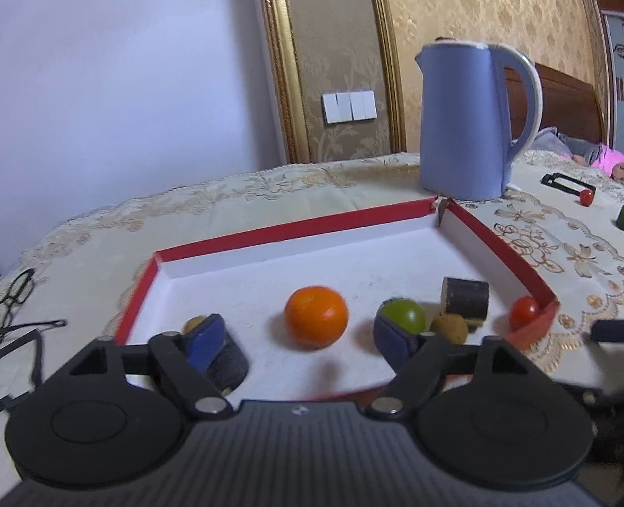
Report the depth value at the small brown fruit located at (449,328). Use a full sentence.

The small brown fruit located at (449,328) is at a depth of 17.0 centimetres.

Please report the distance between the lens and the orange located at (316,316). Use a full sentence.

The distance from the camera to the orange located at (316,316) is 18.9 centimetres.

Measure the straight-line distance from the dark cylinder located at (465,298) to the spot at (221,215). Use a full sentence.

Between the dark cylinder located at (465,298) and the spot at (221,215), the distance is 35.2 centimetres.

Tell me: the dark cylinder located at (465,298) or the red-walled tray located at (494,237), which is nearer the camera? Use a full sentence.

Looking at the dark cylinder located at (465,298) and the red-walled tray located at (494,237), the camera sits closer to the dark cylinder.

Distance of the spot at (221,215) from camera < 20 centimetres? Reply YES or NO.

NO

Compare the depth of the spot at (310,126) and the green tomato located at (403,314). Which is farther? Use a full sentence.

Of the spot at (310,126) and the green tomato located at (403,314), the one with the larger depth is the spot at (310,126).

